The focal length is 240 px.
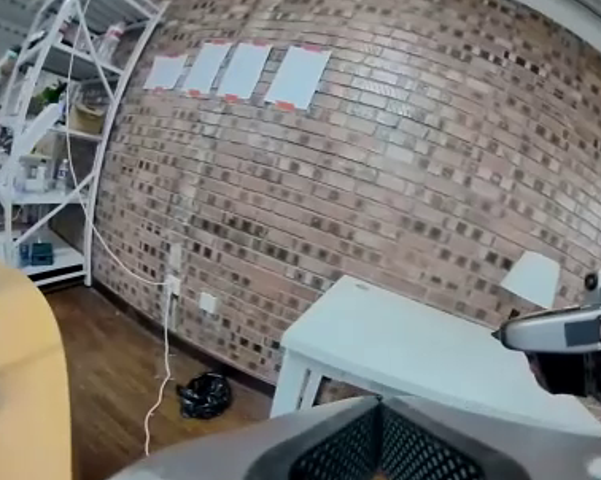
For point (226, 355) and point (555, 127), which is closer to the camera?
point (555, 127)

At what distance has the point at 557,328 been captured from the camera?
0.104m

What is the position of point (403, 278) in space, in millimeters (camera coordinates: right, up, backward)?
(409, -154, -898)

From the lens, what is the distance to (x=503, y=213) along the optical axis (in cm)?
74.1

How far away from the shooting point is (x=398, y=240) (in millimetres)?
902

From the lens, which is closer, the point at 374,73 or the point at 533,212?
the point at 533,212

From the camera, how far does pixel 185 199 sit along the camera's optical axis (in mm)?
1275

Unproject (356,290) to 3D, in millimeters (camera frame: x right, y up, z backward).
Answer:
(192, -174, -808)

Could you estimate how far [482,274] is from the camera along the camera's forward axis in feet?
2.543

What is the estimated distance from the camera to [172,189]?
130.7cm

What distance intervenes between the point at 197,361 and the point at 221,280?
0.534m

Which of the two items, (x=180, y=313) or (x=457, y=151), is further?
(x=180, y=313)

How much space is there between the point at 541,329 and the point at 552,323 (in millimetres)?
10

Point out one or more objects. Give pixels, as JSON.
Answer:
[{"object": "round yellow table", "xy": [8, 418]}]

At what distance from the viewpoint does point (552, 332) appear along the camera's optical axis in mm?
106

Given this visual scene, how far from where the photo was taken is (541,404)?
10.97 inches

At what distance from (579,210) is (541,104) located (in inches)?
19.99

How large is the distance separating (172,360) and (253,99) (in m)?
1.398
